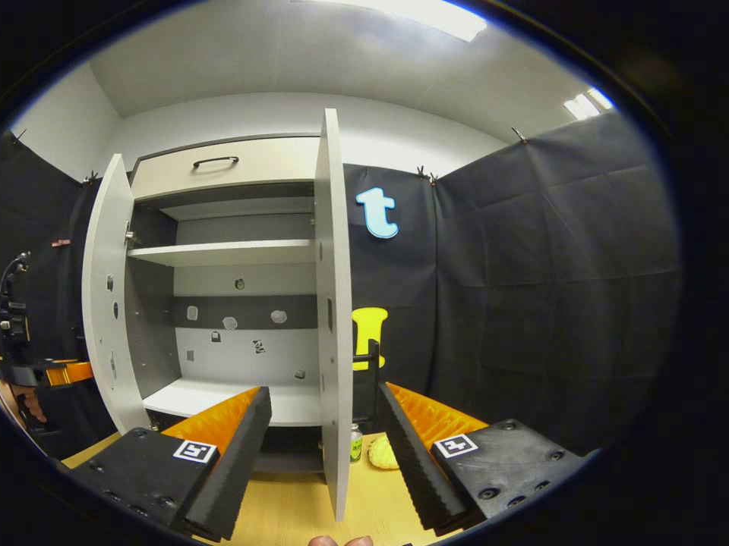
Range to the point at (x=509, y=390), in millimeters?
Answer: It's about 718 millimeters away.
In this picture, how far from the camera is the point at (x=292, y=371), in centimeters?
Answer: The camera is 73.4 centimeters from the point at (x=292, y=371).
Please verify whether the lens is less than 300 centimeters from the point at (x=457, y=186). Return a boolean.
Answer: True
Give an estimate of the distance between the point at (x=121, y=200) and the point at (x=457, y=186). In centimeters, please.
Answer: It's about 135.1 centimeters.
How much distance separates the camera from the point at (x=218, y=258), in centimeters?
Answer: The point at (x=218, y=258) sits about 54.5 centimeters away.
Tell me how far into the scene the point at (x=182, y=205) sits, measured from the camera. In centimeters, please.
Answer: That's 47.8 centimeters.
